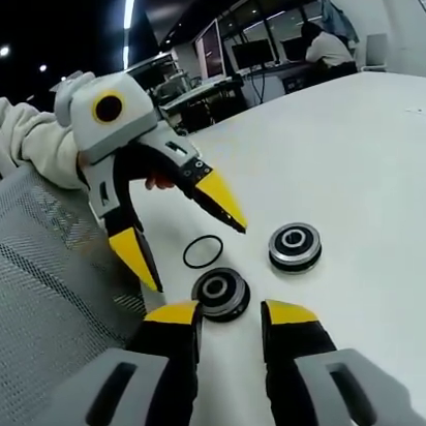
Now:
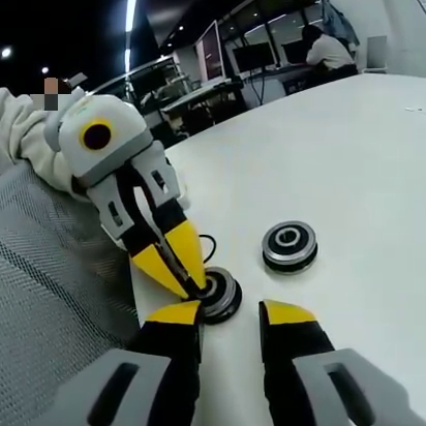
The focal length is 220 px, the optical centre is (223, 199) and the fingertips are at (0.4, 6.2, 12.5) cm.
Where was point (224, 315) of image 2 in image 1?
[234, 314]
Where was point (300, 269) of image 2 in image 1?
[305, 269]
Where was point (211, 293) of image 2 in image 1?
[222, 292]
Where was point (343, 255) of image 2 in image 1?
[345, 256]
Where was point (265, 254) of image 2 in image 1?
[271, 255]
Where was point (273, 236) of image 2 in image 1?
[279, 237]
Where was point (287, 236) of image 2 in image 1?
[293, 237]
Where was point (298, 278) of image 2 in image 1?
[303, 278]
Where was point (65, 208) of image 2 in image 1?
[69, 209]
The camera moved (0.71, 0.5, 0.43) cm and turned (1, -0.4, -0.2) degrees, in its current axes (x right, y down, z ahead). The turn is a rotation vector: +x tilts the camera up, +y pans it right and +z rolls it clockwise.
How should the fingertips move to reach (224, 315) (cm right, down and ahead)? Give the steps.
In image 1: (234, 314)
Lens distortion: too large to triangulate
Depth ≈ 13.3 cm
Right of the camera ≈ 0.1 cm
Down from the camera ≈ 7.7 cm
Offset = (right, down, depth) - fingertips = (0.1, 7.7, 13.3) - (0.4, 6.2, 12.5) = (-0.3, 1.5, 0.8) cm
Between the fingers? maybe
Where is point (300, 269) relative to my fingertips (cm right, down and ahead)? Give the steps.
In image 1: (305, 269)
Lens distortion: too large to triangulate
Depth ≈ 14.8 cm
Right of the camera ≈ 5.6 cm
Down from the camera ≈ 5.1 cm
Offset = (right, down, depth) - fingertips = (5.6, 5.1, 14.8) - (0.4, 6.2, 12.5) = (5.2, -1.1, 2.3) cm
Between the fingers? no
